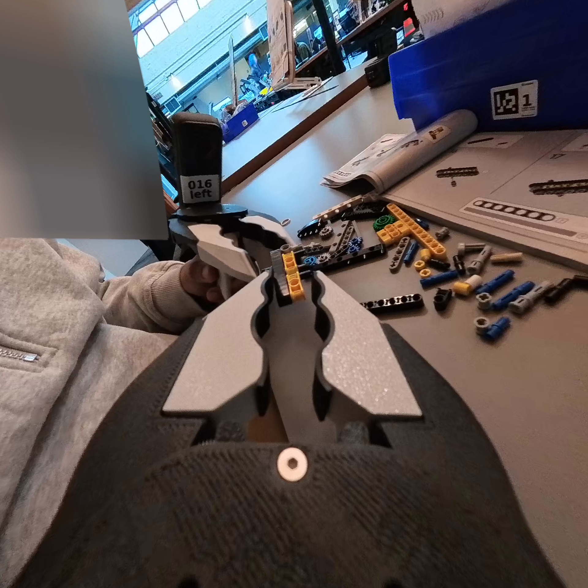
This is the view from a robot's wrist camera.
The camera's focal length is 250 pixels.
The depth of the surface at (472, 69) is 23.8cm.
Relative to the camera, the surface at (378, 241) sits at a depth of 24.5cm.
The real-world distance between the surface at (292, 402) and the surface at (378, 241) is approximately 17.0cm.
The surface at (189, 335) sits 8.7cm from the camera.
